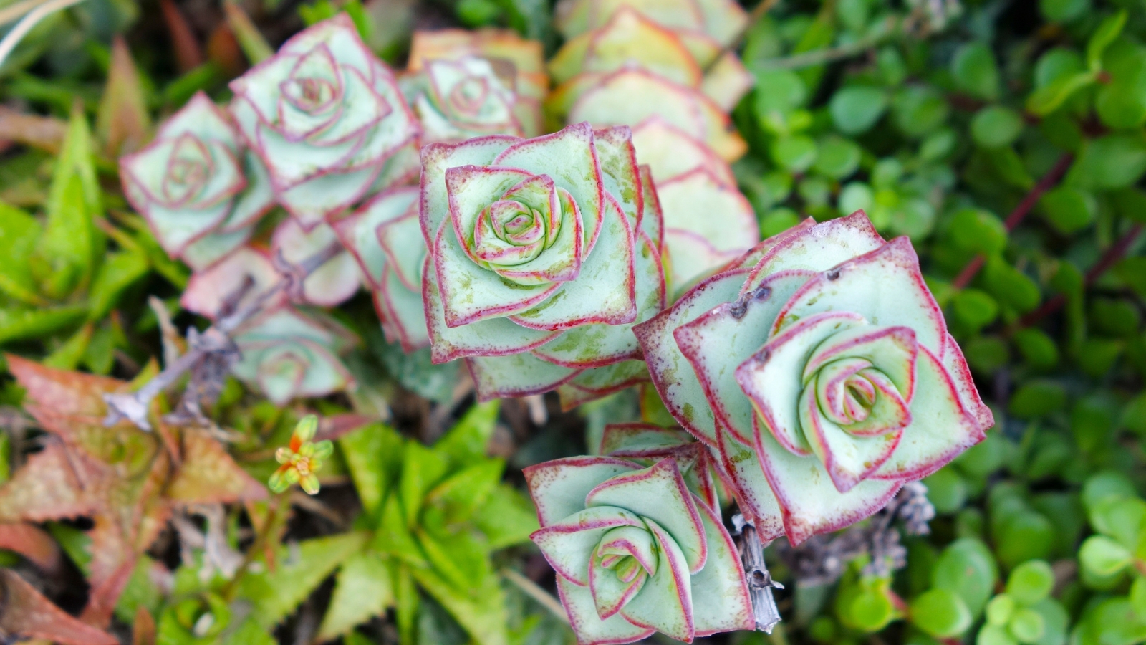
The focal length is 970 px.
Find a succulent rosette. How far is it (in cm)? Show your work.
Location: (816, 377)
Edge pixels: (672, 307), (968, 446)
Size in the image = sqrt((968 - 672)^2 + (446 - 307)^2) = 327 px
Real size ≈ 3.5 cm
Distance from the camera = focal length * real size / size in the image = 970 * 3.5 / 327 = 10.4 cm
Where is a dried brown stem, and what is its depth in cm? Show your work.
Location: (206, 345)
Edge pixels: (106, 423), (337, 242)
Size in the image = sqrt((337 - 106)^2 + (423 - 242)^2) = 293 px
Real size ≈ 4.5 cm
Distance from the camera = focal length * real size / size in the image = 970 * 4.5 / 293 = 14.9 cm
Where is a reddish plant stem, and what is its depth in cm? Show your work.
Location: (1018, 216)
Edge pixels: (955, 287), (1071, 154)
Size in the image = sqrt((1071 - 955)^2 + (287 - 154)^2) = 176 px
Real size ≈ 3.5 cm
Distance from the camera = focal length * real size / size in the image = 970 * 3.5 / 176 = 19.3 cm
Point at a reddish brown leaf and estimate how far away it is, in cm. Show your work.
Location: (123, 104)
Edge pixels: (120, 36), (122, 153)
Size in the image = sqrt((122 - 120)^2 + (153 - 36)^2) = 117 px
Real size ≈ 2.3 cm
Distance from the camera = focal length * real size / size in the image = 970 * 2.3 / 117 = 19.1 cm
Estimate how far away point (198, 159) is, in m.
0.158
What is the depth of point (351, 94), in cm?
14.5
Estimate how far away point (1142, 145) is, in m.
0.177
